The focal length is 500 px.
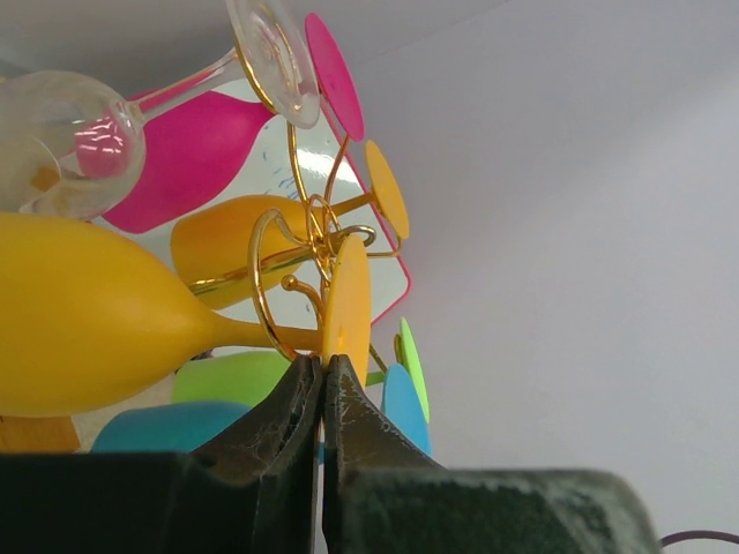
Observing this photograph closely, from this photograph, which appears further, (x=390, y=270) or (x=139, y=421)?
(x=390, y=270)

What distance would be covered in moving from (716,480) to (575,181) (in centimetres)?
46.7

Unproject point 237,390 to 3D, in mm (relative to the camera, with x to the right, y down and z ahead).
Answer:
(-89, 77, 330)

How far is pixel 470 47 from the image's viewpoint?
0.721 meters

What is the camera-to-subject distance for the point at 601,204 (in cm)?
70.5

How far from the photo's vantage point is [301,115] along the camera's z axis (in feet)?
0.718

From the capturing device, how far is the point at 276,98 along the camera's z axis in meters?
0.202

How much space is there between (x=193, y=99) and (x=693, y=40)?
669mm

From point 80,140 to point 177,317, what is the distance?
13.4cm

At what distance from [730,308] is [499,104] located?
0.422m

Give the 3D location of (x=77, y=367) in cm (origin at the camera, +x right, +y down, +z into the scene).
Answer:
(-7.7, 2.4, 12.7)

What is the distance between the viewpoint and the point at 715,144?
0.666 m

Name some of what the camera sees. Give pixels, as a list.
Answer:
- clear glass (28, 149)

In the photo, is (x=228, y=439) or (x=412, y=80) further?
(x=412, y=80)

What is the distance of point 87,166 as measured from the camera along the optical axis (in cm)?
22.7

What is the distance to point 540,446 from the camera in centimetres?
75.3

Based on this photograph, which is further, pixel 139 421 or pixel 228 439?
pixel 139 421

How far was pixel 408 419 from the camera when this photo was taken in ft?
0.825
